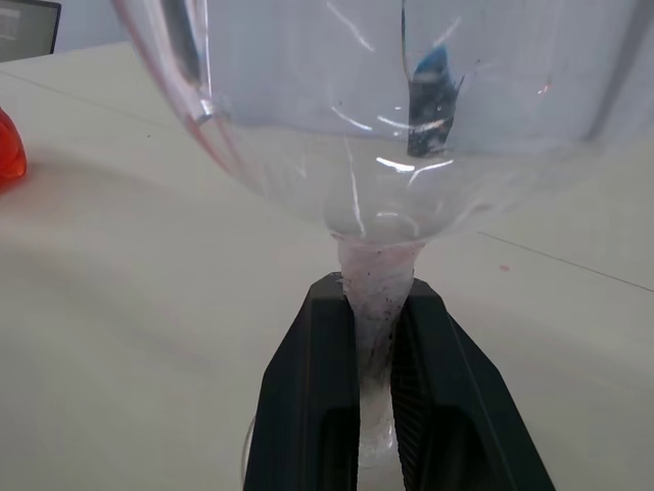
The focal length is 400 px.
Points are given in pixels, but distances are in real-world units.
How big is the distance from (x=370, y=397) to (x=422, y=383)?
2.2 centimetres

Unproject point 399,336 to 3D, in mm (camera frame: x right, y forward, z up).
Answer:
(14, 74, -17)

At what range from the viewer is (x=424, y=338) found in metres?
0.07

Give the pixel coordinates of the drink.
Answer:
(9,149)

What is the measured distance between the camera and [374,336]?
0.248ft

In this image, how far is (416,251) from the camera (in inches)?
2.92

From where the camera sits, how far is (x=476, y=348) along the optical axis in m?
0.07

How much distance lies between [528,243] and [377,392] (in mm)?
160

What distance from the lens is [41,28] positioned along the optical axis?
783mm

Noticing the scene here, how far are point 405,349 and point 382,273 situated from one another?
14 millimetres

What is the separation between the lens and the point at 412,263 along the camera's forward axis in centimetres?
7.5

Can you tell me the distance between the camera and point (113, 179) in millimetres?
261

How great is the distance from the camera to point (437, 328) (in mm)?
69

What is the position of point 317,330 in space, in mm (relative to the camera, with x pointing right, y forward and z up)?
(-1, 66, -14)

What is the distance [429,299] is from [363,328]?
0.53 inches
